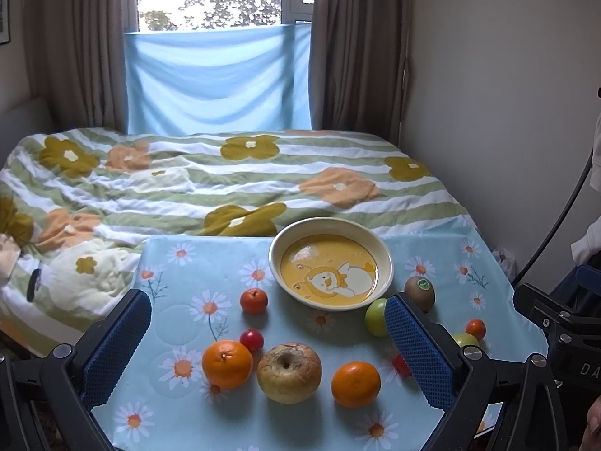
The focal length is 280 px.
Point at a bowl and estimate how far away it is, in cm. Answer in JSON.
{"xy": [329, 274], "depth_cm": 43.5}
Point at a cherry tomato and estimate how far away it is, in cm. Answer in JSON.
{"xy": [252, 339], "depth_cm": 32.3}
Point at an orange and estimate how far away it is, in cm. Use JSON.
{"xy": [357, 382], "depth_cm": 25.3}
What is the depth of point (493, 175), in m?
0.828
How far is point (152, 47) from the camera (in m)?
1.303
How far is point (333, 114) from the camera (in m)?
1.564
